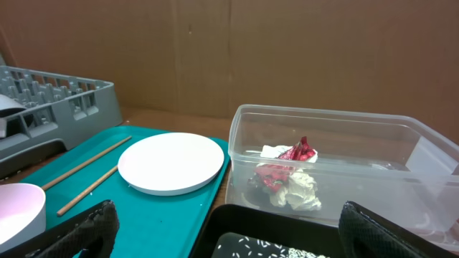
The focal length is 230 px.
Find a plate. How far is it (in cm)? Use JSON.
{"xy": [171, 162], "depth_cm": 43.4}
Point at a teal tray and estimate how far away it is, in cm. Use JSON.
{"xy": [161, 219], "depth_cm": 31.9}
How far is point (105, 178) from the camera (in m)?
0.389
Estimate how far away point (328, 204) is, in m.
0.304
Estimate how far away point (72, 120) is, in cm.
48.1
